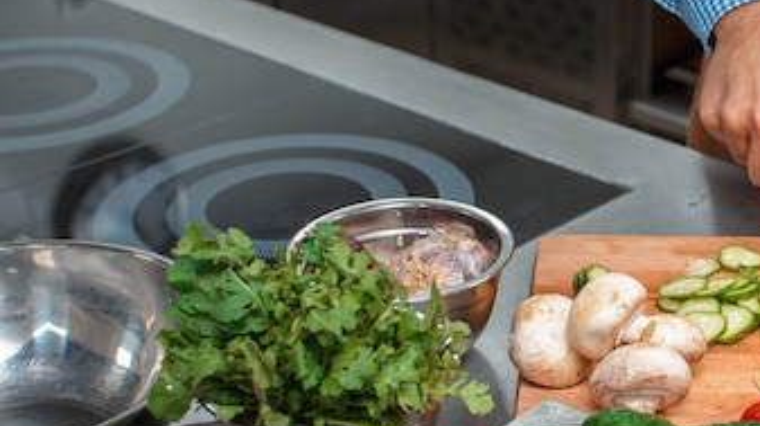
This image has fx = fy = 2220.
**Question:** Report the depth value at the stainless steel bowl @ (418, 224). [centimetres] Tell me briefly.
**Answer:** Along the camera's viewing axis, the stainless steel bowl @ (418, 224) is 168.2 centimetres out.

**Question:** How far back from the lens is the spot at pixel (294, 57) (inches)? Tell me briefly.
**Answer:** The spot at pixel (294, 57) has a depth from the camera of 87.2 inches.

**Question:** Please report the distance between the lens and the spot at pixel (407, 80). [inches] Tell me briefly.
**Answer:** The z-distance from the camera to the spot at pixel (407, 80) is 85.2 inches.

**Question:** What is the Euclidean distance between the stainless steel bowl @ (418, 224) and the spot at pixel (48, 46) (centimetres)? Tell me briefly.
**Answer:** The stainless steel bowl @ (418, 224) and the spot at pixel (48, 46) are 76.6 centimetres apart.

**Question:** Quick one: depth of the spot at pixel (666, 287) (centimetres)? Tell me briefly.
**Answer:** Relative to the camera, the spot at pixel (666, 287) sits at a depth of 165.7 centimetres.

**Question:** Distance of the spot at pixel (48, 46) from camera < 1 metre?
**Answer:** no

